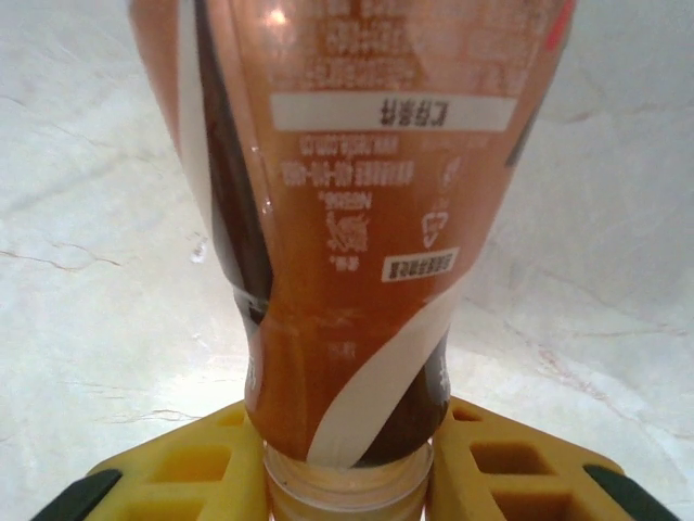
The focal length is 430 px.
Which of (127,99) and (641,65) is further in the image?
(127,99)

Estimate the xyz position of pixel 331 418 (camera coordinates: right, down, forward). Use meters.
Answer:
(-0.002, 0.024, 0.065)

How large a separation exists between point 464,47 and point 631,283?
0.148 m

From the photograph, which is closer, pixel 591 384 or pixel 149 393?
pixel 591 384

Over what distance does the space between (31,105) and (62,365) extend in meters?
0.115

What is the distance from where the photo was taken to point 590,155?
15.8 centimetres

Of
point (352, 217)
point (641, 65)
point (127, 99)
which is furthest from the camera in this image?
point (127, 99)

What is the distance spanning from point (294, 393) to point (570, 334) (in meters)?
0.134

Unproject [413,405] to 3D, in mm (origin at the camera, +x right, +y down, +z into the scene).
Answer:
(11, 23, 68)

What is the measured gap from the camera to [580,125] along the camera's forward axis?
0.520ft

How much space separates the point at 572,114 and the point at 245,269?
0.150m

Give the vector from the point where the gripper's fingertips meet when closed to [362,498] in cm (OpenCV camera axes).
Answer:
(0.2, 0.4, -2.3)

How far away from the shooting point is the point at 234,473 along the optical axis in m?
0.062

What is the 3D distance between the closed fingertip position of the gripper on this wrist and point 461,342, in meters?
0.087

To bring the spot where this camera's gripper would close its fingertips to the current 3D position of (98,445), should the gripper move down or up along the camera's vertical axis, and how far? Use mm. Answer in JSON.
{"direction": "down", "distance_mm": 46}

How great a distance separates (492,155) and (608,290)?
132 millimetres

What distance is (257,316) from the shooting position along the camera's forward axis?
0.066m

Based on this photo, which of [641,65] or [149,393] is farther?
[149,393]

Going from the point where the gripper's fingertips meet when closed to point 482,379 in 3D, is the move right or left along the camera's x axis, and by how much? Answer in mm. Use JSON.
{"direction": "right", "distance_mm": 53}

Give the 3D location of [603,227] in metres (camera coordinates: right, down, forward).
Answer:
(0.098, -0.013, 0.159)

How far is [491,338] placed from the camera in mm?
165

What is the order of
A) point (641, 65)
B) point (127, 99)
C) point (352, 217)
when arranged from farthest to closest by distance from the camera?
point (127, 99) → point (641, 65) → point (352, 217)

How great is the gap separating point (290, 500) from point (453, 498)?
28 mm

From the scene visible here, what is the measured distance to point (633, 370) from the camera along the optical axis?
0.522 feet

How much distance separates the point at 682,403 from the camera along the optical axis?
0.157 m

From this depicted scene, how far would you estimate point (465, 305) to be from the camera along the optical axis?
0.166 metres

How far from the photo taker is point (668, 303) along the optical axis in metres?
0.157
